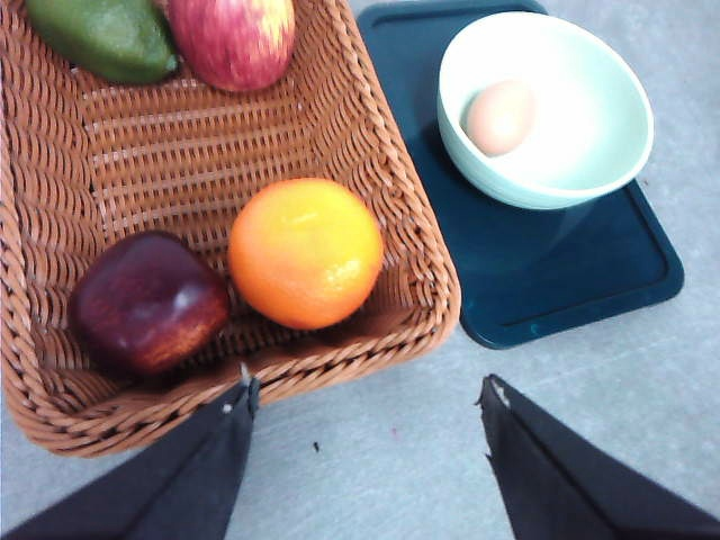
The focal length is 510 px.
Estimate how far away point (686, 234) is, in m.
0.38
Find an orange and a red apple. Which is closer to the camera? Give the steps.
Orange: pixel (306, 241), depth ≈ 23.5 cm
Red apple: pixel (236, 42), depth ≈ 28.0 cm
Depths: 23.5 < 28.0
Closer: orange
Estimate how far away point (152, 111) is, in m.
0.31
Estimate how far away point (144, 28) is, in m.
0.28
